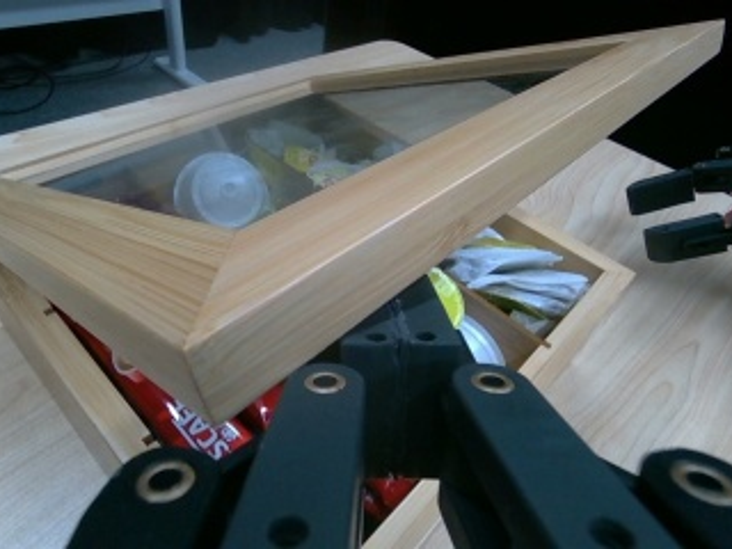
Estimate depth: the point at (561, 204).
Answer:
16.9 in
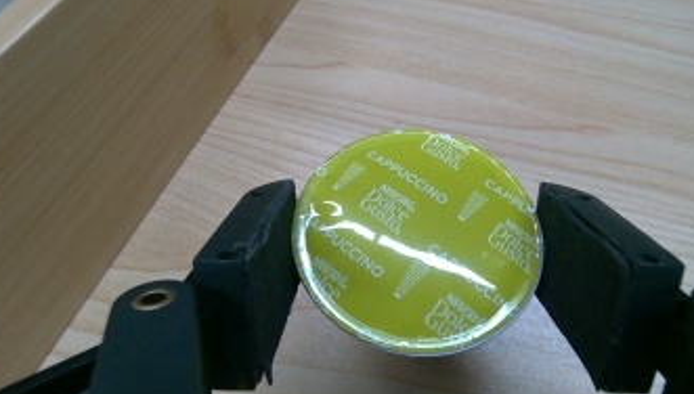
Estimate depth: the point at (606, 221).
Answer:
3.0 in
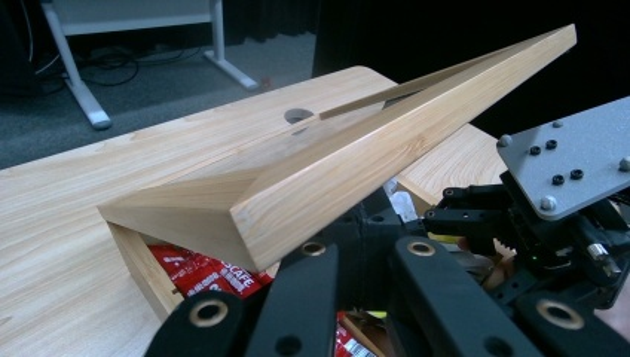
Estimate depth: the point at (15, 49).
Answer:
52.6 in
